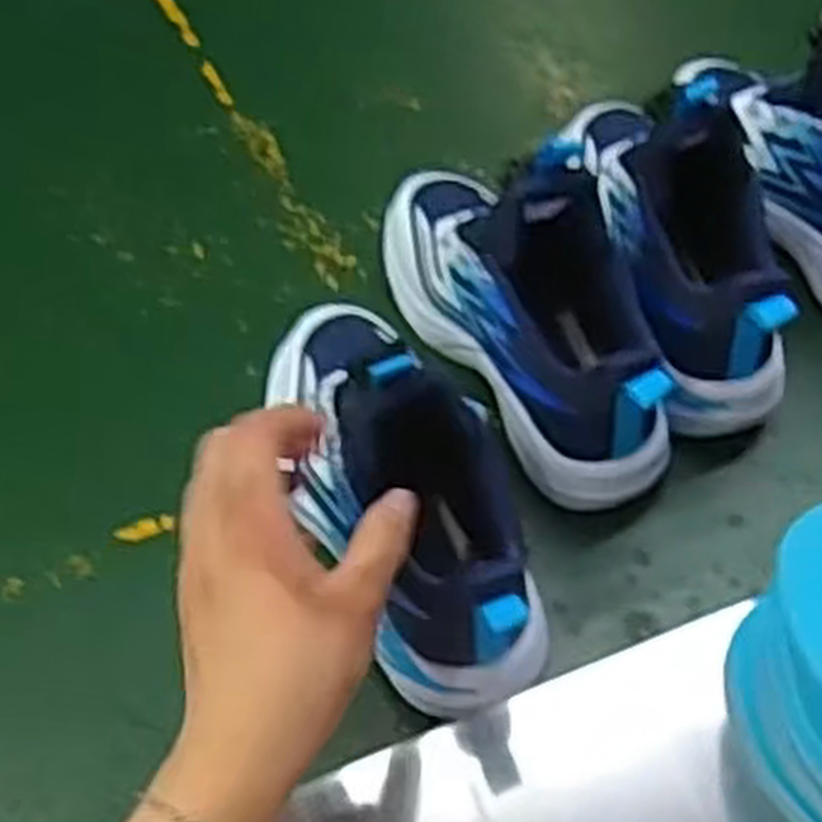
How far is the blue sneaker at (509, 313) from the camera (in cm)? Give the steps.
Edges: (467, 177), (599, 514)
Real span across the view: about 17.9 cm
Span in pixels = sqrt((599 - 467)^2 + (514 - 177)^2) = 362 px
Focal length: about 1200 px
Depth = focal length * real span / span in pixels = 1200 * 17.9 / 362 = 59.3 cm
